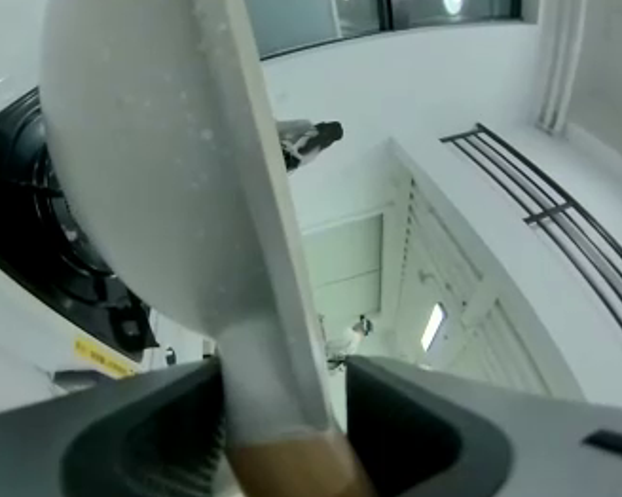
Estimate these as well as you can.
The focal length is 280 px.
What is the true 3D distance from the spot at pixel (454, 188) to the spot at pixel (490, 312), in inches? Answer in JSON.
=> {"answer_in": 47.5}
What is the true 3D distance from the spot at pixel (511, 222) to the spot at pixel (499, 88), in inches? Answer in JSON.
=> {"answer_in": 80.2}
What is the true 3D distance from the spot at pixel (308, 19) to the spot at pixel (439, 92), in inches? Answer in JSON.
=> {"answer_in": 64.6}
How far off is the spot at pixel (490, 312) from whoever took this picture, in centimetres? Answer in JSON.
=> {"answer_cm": 249.1}
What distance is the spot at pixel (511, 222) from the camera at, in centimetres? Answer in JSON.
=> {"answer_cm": 213.5}
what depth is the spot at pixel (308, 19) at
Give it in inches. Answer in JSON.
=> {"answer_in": 89.8}
